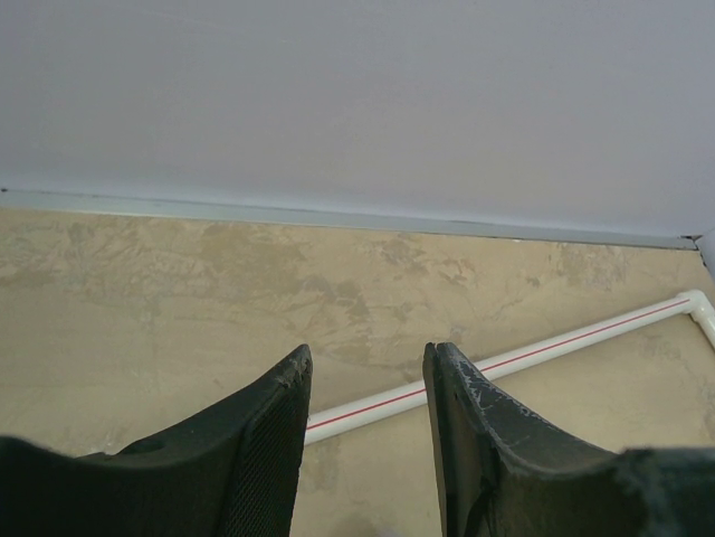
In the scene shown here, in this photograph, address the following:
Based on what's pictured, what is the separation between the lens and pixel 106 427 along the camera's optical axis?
16.75 inches

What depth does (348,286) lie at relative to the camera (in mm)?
563

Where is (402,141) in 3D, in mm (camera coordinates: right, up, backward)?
(51, 140, -531)

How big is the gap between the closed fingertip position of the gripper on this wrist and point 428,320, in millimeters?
433

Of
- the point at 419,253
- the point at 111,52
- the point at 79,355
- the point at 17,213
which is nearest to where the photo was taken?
the point at 111,52

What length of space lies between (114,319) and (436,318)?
0.340 metres

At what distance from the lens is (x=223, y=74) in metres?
0.430

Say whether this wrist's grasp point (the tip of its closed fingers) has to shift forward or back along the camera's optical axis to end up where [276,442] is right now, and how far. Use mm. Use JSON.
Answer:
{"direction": "back", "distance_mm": 50}

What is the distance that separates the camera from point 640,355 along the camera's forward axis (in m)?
0.647

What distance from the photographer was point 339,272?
569mm

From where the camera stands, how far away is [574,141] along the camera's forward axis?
1.847 feet

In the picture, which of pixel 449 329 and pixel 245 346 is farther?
pixel 449 329

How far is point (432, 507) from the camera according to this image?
46.5 cm

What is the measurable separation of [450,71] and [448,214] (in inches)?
9.68

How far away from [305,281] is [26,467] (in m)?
0.516

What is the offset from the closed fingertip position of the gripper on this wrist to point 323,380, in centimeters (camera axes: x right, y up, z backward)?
(-4.1, -8.9, -35.1)

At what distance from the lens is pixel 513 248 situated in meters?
0.675

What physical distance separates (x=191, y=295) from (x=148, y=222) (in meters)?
0.098

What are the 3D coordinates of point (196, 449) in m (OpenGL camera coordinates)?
(-0.023, -0.026, -0.072)

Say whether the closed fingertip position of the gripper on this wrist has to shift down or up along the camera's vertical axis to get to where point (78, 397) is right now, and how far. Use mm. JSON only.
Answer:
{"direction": "down", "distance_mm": 84}

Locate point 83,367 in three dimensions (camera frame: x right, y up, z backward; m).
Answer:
(-0.240, -0.087, -0.444)

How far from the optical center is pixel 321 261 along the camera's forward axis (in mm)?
569

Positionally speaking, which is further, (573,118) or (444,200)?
(444,200)

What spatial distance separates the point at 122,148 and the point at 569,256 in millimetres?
598

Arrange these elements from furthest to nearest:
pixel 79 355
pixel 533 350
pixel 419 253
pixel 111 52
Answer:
pixel 419 253, pixel 533 350, pixel 79 355, pixel 111 52

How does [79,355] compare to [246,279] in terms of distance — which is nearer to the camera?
[79,355]
